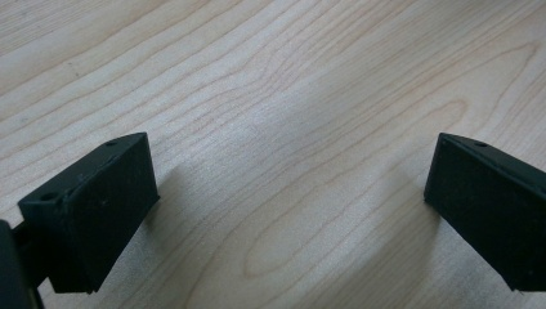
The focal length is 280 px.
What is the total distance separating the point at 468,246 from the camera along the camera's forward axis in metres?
0.09

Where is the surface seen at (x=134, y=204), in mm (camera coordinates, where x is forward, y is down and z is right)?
(73, 13, -36)

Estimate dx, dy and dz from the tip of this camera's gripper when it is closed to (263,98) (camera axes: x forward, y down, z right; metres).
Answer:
(0.000, -0.017, -0.008)

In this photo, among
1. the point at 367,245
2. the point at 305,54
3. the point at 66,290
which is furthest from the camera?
the point at 305,54

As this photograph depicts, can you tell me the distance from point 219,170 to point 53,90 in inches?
2.97

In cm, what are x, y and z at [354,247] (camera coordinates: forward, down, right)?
(8.8, 2.9, 2.6)

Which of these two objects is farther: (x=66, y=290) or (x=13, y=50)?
(x=13, y=50)

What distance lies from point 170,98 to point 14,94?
0.06 metres

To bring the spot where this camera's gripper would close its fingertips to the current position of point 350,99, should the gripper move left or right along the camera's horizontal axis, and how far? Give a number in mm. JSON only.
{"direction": "right", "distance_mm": 25}

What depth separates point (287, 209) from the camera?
9.2cm

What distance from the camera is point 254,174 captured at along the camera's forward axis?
0.10m

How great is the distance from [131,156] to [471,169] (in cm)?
8.6

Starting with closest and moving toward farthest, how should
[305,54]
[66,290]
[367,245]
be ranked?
[66,290] < [367,245] < [305,54]

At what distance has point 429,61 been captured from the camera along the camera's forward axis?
0.376 feet

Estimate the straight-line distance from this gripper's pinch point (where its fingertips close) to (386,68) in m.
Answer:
0.05

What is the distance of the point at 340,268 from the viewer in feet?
0.28

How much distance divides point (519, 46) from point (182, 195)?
0.15 meters

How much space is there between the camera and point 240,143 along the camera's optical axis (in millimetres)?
101

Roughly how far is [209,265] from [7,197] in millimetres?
73

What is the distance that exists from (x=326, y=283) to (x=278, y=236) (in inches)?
0.78

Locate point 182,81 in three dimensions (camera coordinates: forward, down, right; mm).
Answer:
(111, -29, -36)

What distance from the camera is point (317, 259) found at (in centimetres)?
8.6

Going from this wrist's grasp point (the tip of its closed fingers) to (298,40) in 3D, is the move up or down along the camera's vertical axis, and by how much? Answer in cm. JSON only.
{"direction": "up", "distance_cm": 4.4}

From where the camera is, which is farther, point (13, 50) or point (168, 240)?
point (13, 50)

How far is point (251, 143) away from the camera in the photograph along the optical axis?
0.10 meters

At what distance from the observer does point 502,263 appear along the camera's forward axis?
0.06 m
